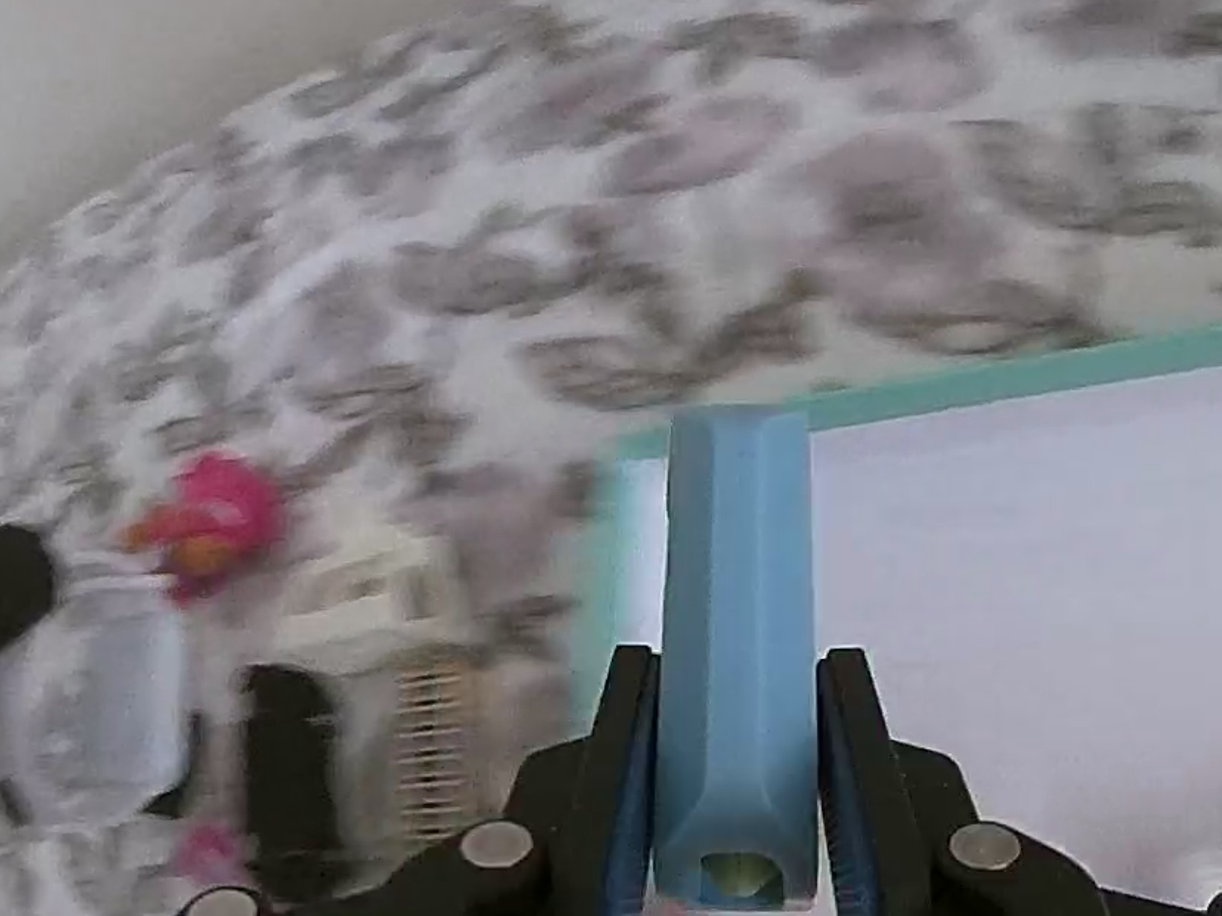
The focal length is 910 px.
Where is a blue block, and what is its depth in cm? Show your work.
Location: (739, 631)
Edge pixels: (662, 658), (814, 658)
Apparent size = 814 - 662 = 152 px
True size ≈ 1.8 cm
Distance from the camera = focal length · true size / apparent size = 910 · 1.8 / 152 = 10.8 cm
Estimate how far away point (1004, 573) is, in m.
0.210
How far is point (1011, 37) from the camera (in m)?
0.282
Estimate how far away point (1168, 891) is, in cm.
16.6
